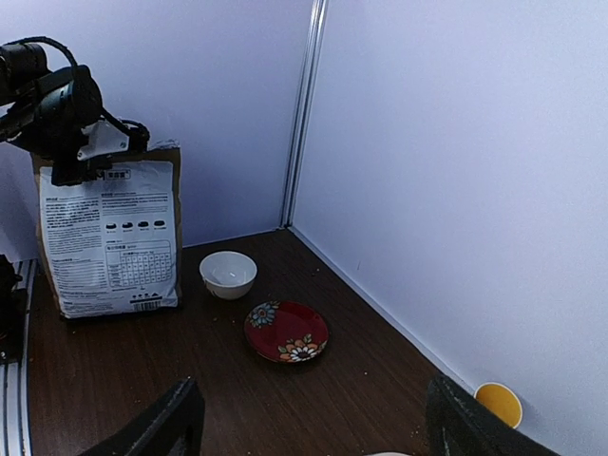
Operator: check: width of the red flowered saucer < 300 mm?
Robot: yes
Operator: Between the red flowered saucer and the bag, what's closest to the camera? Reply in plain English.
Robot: Looking at the red flowered saucer and the bag, the camera sits closer to the bag.
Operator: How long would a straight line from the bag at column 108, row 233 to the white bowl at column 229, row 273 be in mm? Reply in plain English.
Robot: A straight line from the bag at column 108, row 233 to the white bowl at column 229, row 273 would be 278 mm long.
